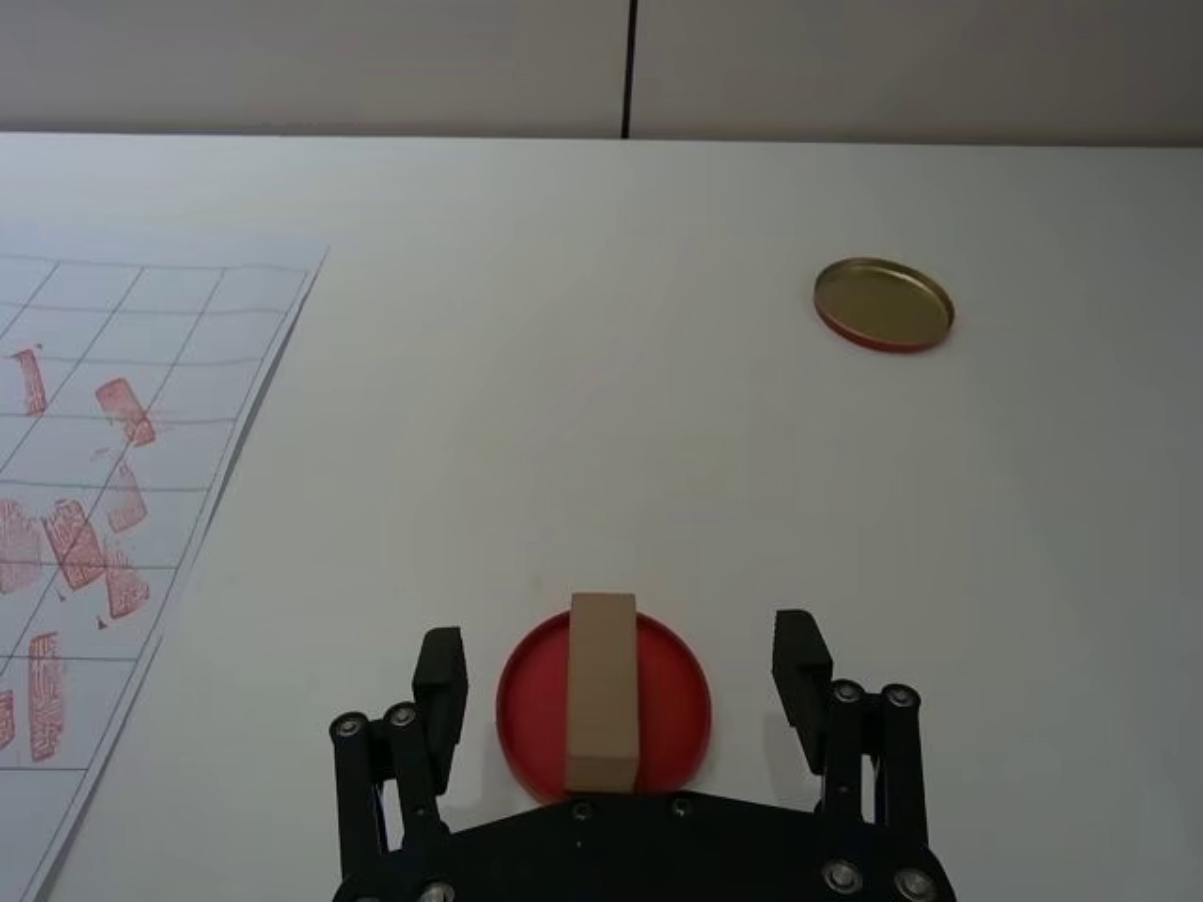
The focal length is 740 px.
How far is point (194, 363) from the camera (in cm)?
31.1
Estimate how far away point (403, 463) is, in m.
0.286
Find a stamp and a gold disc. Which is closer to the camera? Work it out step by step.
Stamp: at (602, 686), depth ≈ 19.5 cm
Gold disc: at (884, 303), depth ≈ 35.9 cm
Compare the depths: 19.5 < 35.9
Answer: stamp
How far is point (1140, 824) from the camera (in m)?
0.215
